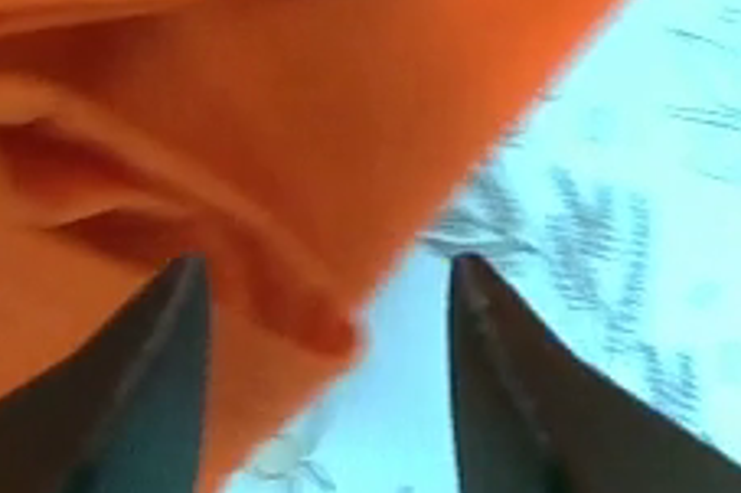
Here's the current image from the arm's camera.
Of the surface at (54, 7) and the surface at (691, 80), the surface at (691, 80) is lower.
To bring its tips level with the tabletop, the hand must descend 4.8 centimetres.
